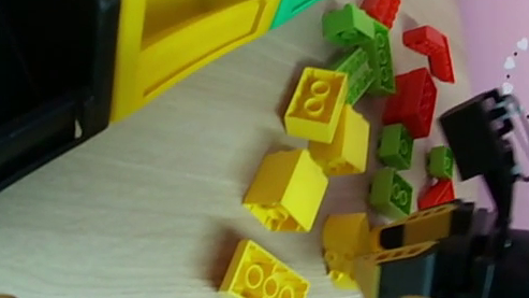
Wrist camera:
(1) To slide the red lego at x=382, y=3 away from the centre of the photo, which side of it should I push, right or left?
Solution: left
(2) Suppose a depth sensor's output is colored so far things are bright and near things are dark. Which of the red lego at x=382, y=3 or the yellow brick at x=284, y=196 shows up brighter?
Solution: the red lego
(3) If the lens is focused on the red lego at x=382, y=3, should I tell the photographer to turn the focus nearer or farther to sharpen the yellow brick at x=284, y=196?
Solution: nearer
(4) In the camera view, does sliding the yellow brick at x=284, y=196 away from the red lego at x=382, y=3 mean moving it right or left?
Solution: left
